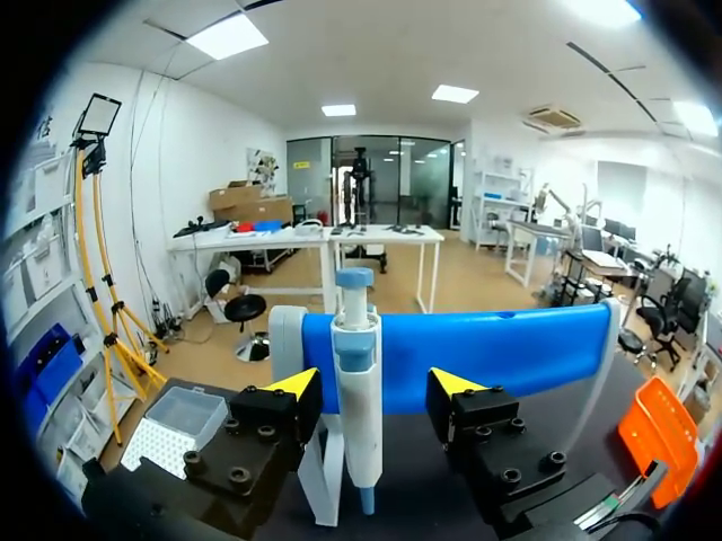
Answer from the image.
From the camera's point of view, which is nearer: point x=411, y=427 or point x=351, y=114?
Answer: Point x=411, y=427, by the look of it.
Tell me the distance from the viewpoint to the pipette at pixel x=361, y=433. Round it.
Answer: About 0.1m.
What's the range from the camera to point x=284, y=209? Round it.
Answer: The depth is 3.1m.
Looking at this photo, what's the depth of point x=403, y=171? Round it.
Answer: Somewhere near 5.2m.
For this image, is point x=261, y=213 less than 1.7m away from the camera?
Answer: no
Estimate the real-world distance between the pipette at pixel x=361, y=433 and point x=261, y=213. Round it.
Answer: Around 3.0m.
